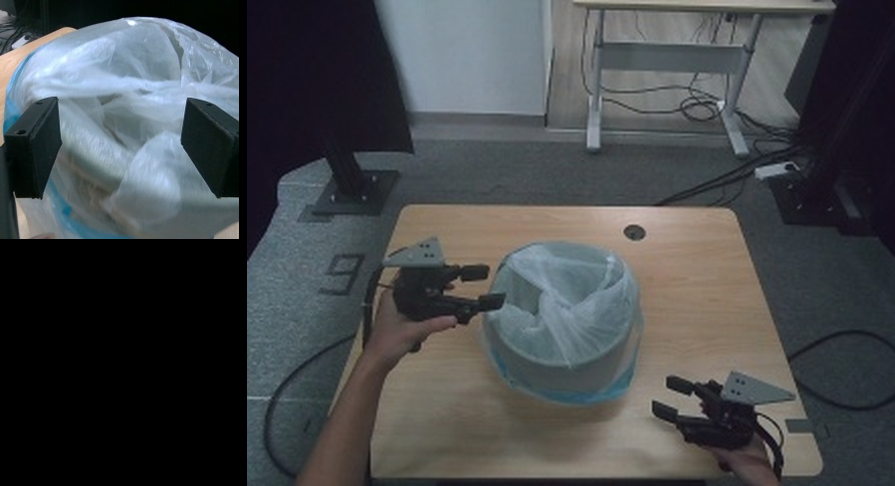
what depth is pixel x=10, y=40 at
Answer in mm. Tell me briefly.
Looks like 1714 millimeters.

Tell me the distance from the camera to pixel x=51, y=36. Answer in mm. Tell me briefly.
Somewhere near 616 millimeters.

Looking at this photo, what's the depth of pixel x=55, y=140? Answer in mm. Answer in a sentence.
That's 100 millimeters.

